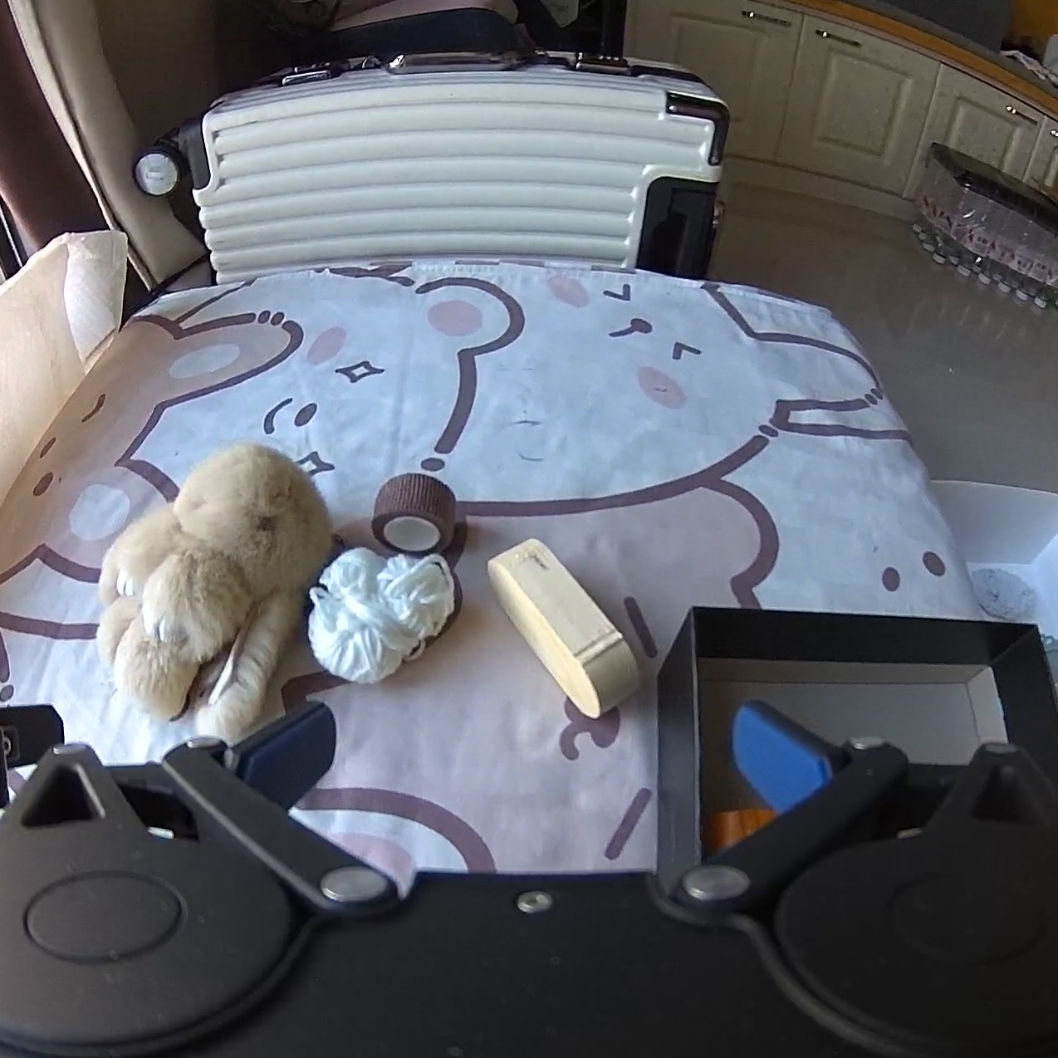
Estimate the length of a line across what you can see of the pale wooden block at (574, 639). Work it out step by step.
Actual size ≈ 9.0 cm
Opposite edges: (507, 550), (622, 703)
Apparent size = √((622 - 507)² + (703 - 550)²) = 191 px
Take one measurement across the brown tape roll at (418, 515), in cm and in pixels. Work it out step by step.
Actual size ≈ 4.4 cm
Opposite edges: (374, 509), (457, 519)
Apparent size = √((457 - 374)² + (519 - 509)²) = 84 px
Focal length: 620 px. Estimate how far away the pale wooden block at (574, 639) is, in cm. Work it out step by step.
Depth = focal length × actual size / apparent size = 620 × 9.0 / 191 = 29.2 cm
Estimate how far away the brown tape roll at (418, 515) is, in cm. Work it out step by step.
Depth = focal length × actual size / apparent size = 620 × 4.4 / 84 = 32.5 cm
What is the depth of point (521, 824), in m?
0.26
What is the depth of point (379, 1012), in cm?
3.9
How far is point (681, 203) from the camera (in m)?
0.48
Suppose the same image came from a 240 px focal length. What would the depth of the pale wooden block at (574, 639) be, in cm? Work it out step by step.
Depth = focal length × actual size / apparent size = 240 × 9.0 / 191 = 11.3 cm
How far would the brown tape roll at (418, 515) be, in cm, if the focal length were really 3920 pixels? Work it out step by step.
Depth = focal length × actual size / apparent size = 3920 × 4.4 / 84 = 205.3 cm
